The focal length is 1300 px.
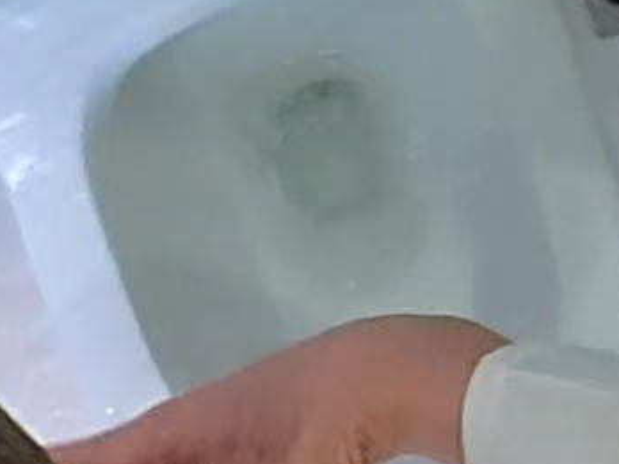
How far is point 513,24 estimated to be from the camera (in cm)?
75.0

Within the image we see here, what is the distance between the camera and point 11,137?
77.3 centimetres

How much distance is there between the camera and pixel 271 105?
88.0cm

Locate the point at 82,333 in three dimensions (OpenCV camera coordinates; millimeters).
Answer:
(-131, 59, 773)

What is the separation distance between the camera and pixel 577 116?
0.733 metres

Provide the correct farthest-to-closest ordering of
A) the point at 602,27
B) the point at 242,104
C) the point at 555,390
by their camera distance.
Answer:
the point at 602,27
the point at 242,104
the point at 555,390

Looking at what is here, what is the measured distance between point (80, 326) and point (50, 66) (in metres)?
0.150

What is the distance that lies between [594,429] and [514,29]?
45.3 centimetres

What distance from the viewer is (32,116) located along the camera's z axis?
0.767 m

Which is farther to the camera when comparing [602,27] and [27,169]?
[602,27]

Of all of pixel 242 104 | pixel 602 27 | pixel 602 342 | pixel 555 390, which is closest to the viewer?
pixel 555 390

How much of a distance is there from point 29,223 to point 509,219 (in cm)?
28.2

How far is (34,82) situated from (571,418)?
1.655 ft

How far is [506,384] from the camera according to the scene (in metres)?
0.348

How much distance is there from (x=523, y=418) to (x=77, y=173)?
1.549 feet

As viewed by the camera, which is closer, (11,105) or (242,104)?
(11,105)

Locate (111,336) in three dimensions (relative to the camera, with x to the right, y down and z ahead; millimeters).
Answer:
(-114, 61, 769)

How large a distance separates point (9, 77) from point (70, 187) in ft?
0.238

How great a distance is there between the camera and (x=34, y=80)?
0.765 metres

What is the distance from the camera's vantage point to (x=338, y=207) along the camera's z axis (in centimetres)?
102.5

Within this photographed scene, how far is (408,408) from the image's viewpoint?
37.8 cm

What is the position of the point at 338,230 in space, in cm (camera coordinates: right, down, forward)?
(2.3, -0.1, 102.9)

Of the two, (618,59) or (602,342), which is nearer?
(602,342)
